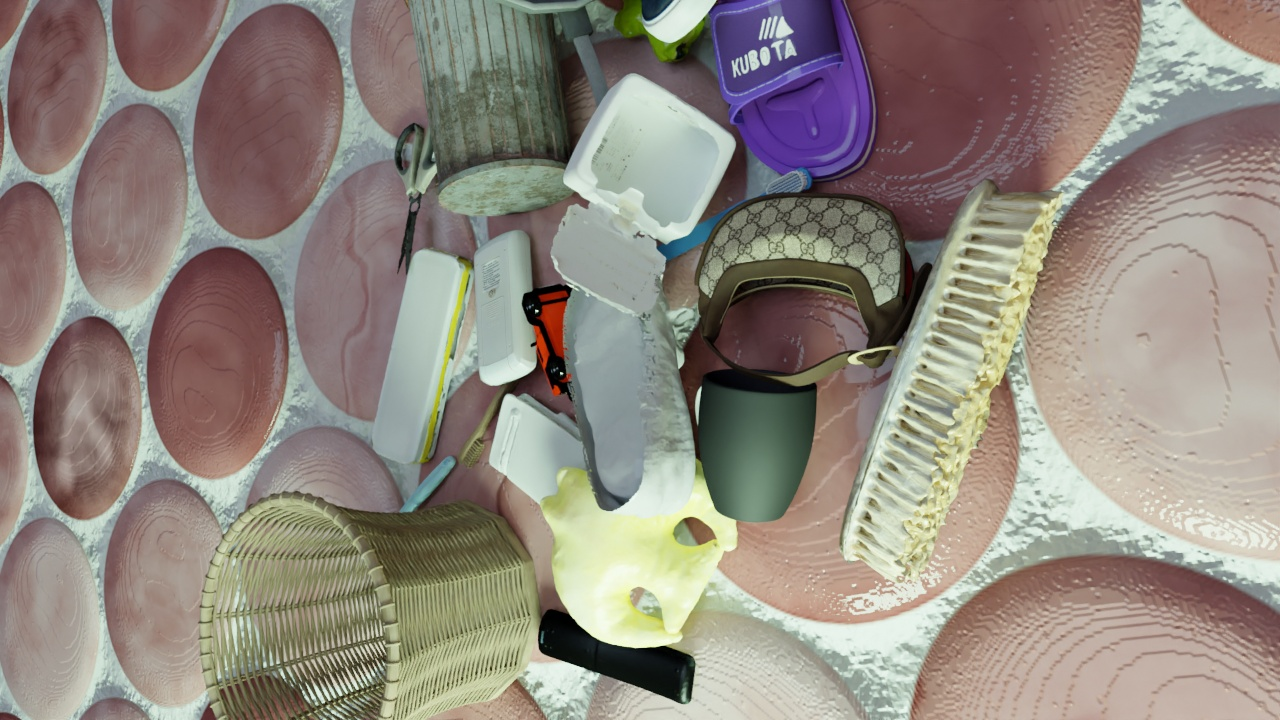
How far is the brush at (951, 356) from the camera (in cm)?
60.3
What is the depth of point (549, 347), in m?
0.761
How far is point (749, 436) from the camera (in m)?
0.646
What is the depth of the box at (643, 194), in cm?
69.8
